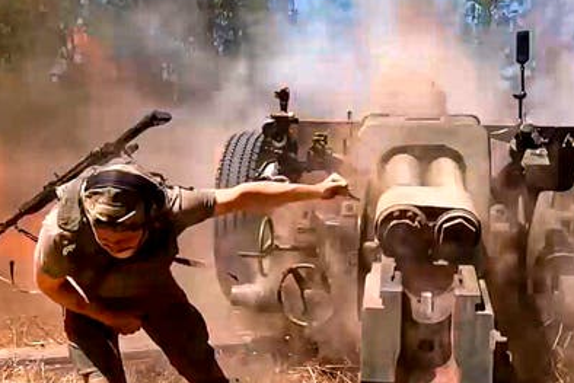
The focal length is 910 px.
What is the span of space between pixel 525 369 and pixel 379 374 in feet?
6.15

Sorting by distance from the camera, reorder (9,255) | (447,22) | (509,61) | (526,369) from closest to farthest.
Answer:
(526,369) < (9,255) < (447,22) < (509,61)

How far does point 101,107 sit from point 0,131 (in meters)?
2.46

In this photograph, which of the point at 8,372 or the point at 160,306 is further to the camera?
the point at 8,372

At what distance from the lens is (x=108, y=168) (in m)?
3.49

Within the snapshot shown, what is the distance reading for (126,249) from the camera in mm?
3482

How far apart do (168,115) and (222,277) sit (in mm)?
1050

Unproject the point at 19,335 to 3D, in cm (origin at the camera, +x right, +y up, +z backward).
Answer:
(-182, -98, -607)

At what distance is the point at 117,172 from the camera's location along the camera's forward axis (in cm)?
341

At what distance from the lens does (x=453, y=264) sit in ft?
10.5

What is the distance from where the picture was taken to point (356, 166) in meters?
4.32

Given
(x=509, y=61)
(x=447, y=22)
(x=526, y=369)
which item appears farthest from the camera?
(x=509, y=61)

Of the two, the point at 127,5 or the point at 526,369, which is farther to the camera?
the point at 127,5

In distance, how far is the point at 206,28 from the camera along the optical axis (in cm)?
1484

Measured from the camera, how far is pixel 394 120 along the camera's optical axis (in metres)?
4.61

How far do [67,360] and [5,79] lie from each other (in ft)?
25.4

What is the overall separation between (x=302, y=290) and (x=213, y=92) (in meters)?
10.4

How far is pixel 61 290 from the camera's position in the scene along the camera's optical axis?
3.68 metres

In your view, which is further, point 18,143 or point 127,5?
point 127,5

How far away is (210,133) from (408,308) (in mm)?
10280

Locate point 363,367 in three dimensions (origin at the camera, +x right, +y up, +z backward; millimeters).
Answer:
(248, -574, -2977)

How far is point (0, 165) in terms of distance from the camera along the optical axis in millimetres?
10456

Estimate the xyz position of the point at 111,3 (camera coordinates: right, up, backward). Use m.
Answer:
(-2.72, 2.92, -14.06)
